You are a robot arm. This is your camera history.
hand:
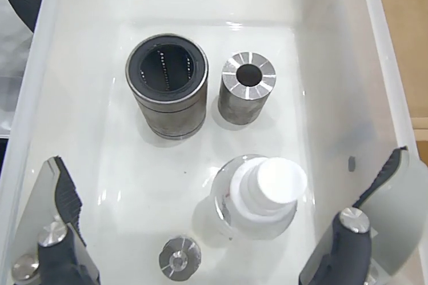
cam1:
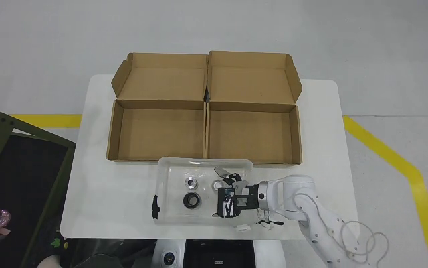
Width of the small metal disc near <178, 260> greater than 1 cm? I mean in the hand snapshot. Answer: yes
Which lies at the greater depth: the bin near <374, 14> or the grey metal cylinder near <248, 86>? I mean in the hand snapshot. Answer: the grey metal cylinder
